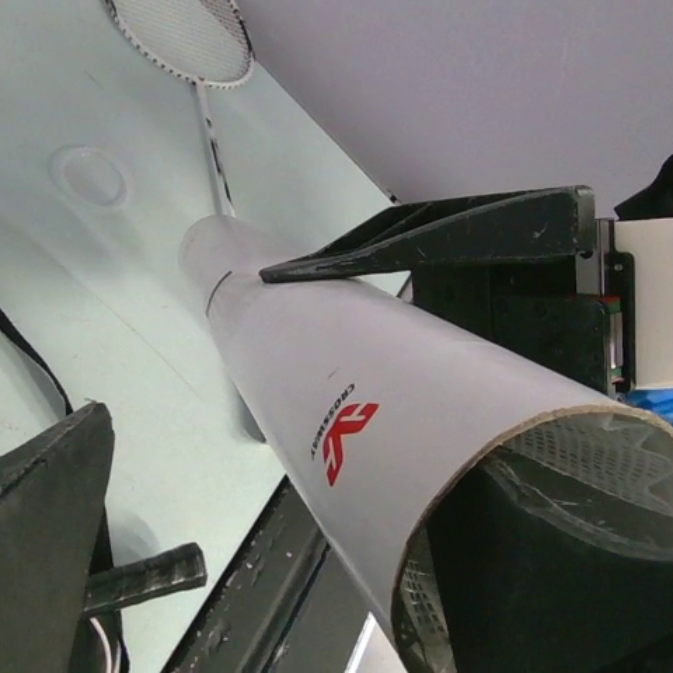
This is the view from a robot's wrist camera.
How far forward is the racket handle at (168,574), measured from the fingertips along where the gripper points (mm)? Number only. Answer: 48
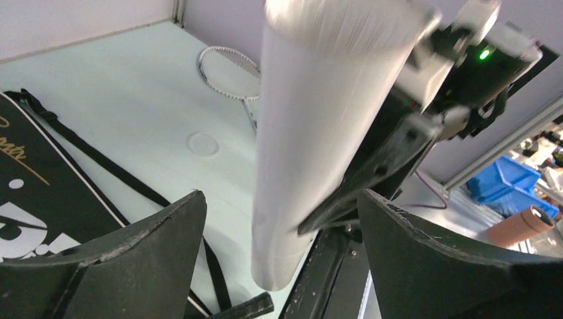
How far forward is the black racket handle, measured from the fingertips along where the gripper points (mm)? Number only. Answer: 15
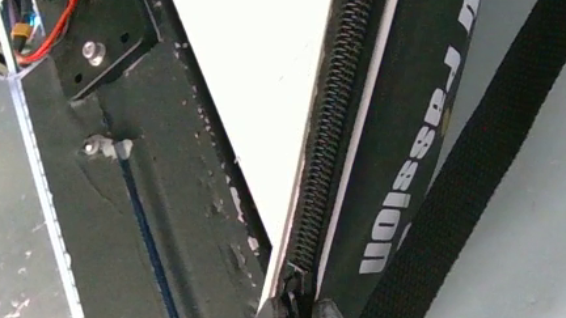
How far forward is the strap, measured from the fingertips along where the gripper points (mm)? Number only. Answer: 97
